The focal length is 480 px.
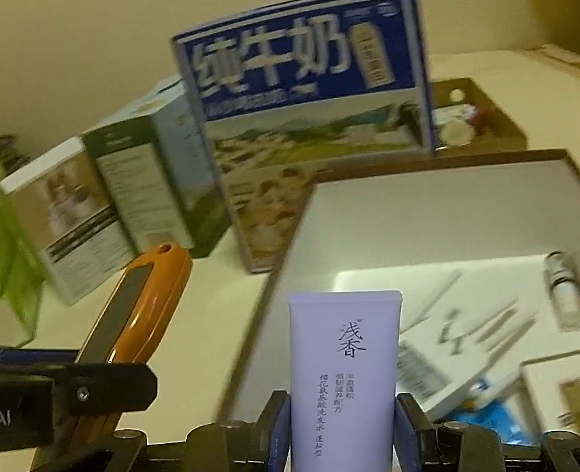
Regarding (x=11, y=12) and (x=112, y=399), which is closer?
(x=112, y=399)

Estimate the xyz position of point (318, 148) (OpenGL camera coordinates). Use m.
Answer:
(0.026, 0.084, -0.452)

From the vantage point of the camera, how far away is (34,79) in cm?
114.4

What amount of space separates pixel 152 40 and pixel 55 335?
853mm

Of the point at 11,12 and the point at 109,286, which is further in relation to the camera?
the point at 11,12

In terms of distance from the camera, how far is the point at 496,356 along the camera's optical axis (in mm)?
355

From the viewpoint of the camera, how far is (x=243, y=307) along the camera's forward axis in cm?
50.8

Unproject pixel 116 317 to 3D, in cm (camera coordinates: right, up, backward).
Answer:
(-7.5, -3.3, -19.3)

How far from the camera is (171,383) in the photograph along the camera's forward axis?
43.6 cm

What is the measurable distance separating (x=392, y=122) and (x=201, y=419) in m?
0.31

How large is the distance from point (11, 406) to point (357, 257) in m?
0.42

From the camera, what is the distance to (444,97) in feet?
2.82

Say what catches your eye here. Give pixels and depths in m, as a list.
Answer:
- purple tube [344, 391]: 0.130 m
- small vial [564, 282]: 0.371 m
- white carton [573, 396]: 0.258 m

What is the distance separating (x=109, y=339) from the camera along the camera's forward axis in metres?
0.18

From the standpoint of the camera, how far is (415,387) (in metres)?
0.28

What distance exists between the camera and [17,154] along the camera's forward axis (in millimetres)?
1212

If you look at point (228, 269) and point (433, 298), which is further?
point (228, 269)

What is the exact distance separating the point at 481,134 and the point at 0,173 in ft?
2.57
